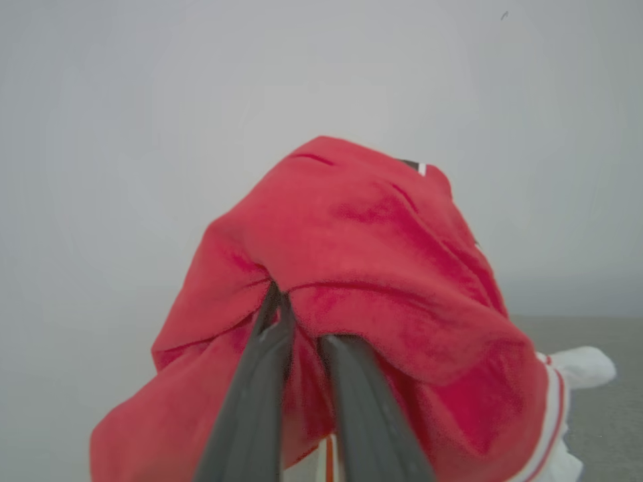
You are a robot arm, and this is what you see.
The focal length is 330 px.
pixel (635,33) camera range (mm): 331
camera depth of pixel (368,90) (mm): 409
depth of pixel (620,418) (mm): 336
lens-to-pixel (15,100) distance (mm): 378
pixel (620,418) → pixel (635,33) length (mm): 400
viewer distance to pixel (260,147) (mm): 453
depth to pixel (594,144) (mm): 393
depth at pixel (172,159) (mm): 451
